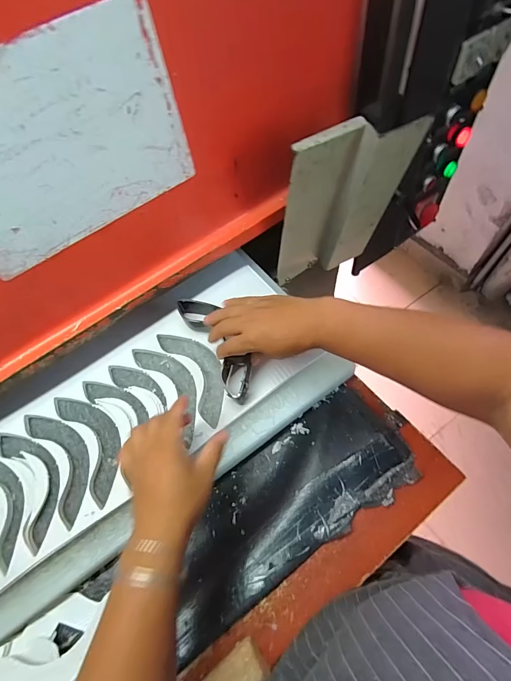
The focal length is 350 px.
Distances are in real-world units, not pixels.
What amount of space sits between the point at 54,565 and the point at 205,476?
0.756 ft

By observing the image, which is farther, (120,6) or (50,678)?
(50,678)

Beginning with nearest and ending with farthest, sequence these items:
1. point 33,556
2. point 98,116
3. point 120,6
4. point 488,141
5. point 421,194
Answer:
point 120,6, point 98,116, point 33,556, point 421,194, point 488,141

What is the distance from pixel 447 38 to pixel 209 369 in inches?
20.90

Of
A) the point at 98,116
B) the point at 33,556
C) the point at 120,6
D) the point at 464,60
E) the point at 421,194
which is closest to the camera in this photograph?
the point at 120,6

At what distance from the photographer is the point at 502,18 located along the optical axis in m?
0.46

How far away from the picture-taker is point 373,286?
6.532ft

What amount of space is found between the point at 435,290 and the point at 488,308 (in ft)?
0.82

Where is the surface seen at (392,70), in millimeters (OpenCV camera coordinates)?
(182, -358, 460)

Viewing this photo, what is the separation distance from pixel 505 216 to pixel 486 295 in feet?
1.48

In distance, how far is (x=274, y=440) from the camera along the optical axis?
1.609ft

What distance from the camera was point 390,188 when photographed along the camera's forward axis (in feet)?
1.73

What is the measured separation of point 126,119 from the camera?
1.109ft

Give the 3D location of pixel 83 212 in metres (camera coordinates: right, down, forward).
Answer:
(-0.187, -0.140, 0.377)

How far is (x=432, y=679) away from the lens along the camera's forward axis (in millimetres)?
182

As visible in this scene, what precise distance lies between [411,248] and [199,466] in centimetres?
180.4

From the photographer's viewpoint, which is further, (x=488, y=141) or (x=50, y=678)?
(x=488, y=141)

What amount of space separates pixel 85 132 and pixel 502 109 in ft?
4.47

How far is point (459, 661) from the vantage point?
0.18m

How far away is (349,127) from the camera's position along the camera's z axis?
1.318 ft

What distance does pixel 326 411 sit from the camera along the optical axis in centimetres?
49.2

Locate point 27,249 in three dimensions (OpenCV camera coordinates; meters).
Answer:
(-0.241, -0.096, 0.368)
